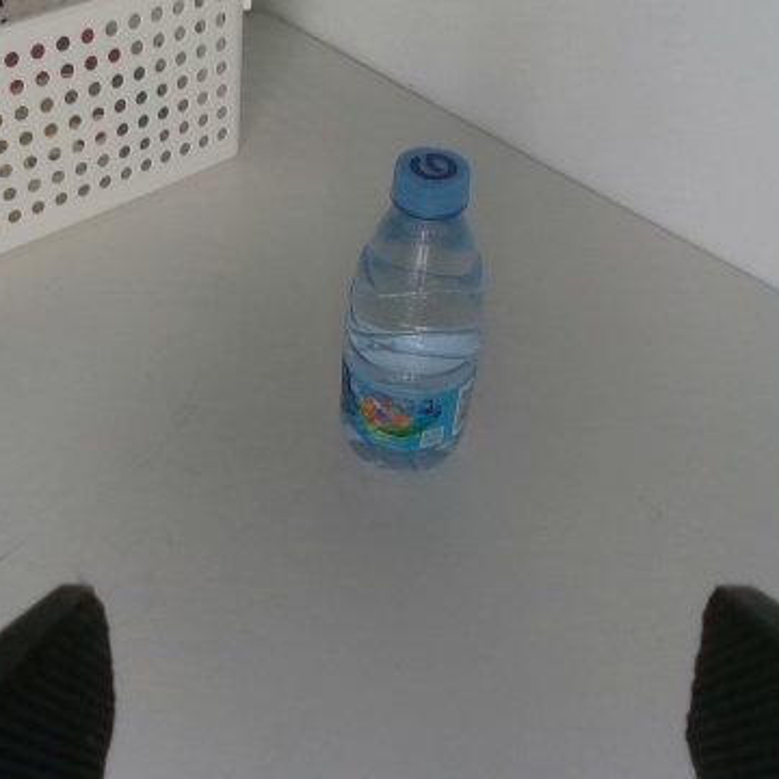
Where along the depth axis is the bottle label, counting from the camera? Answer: ~46 cm.
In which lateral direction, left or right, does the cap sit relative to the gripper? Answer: Right.
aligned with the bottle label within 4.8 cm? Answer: No.
